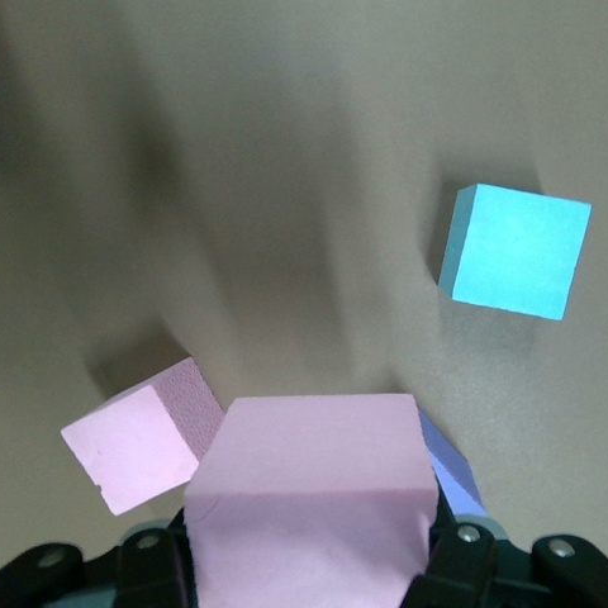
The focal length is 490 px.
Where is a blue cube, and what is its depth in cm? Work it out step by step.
Position in the image: (516, 241)
Edges: (502, 308), (525, 192)
Span in pixels = sqrt((525 - 502)^2 + (308 - 192)^2) = 118 px
Physical span ≈ 6.0 cm
Depth = focal length * physical span / span in pixels = 490 * 6.0 / 118 = 24.9 cm
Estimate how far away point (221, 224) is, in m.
0.311
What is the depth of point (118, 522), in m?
0.346
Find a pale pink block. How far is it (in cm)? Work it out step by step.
Position in the image: (313, 490)
Edges: (185, 501), (436, 501)
Span in pixels = 436 - 185 = 251 px
Physical span ≈ 6.0 cm
Depth = focal length * physical span / span in pixels = 490 * 6.0 / 251 = 11.7 cm
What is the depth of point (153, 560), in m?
0.103
